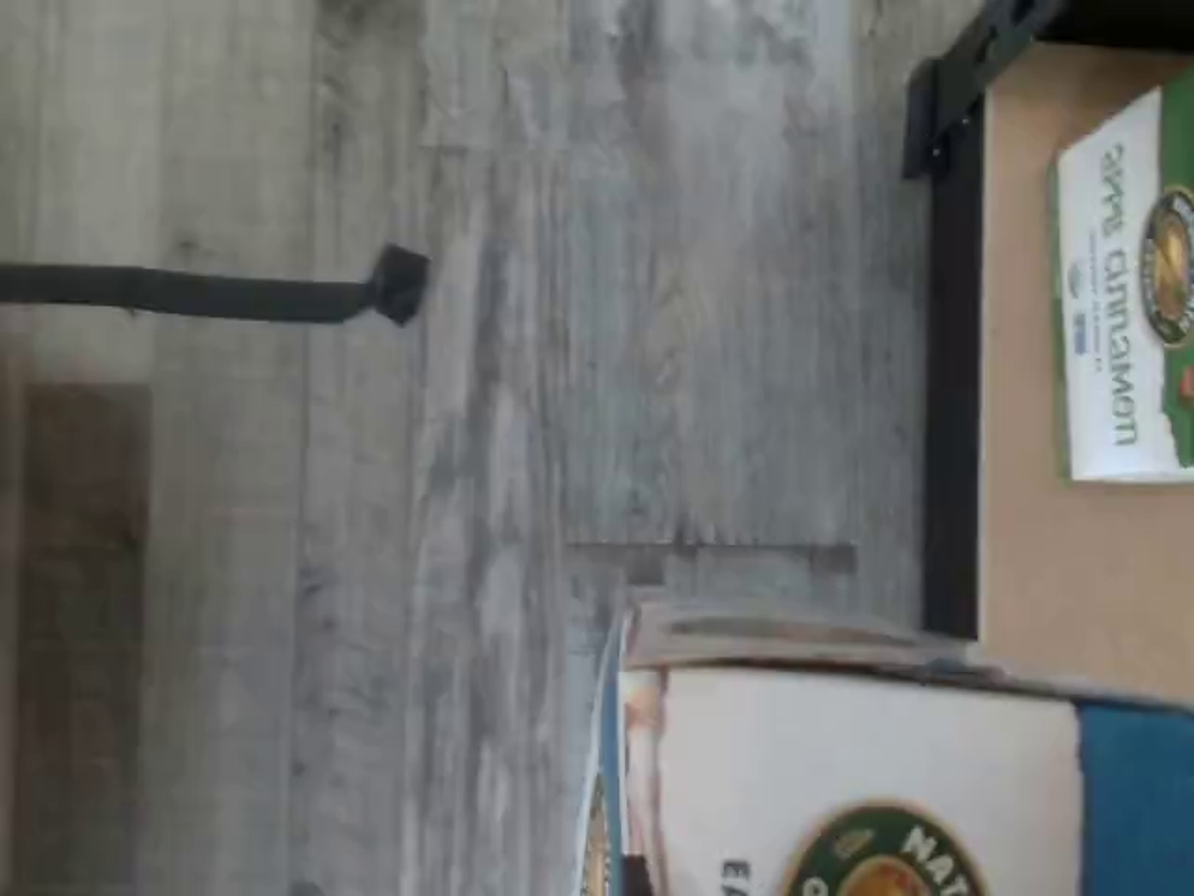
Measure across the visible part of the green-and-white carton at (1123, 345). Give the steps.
Physical size: about 12.5 cm
Edge pixels: (1123, 112), (1123, 480)
Size in pixels = 480 - 112 = 368 px
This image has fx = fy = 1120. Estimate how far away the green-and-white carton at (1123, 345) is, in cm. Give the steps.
Distance = focal length * physical size / size in pixels = 1120 * 12.5 / 368 = 38.0 cm
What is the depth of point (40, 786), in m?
0.486
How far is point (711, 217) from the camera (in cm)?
51.7
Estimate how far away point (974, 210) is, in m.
0.453
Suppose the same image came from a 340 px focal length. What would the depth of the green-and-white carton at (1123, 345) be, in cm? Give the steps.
Distance = focal length * physical size / size in pixels = 340 * 12.5 / 368 = 11.5 cm
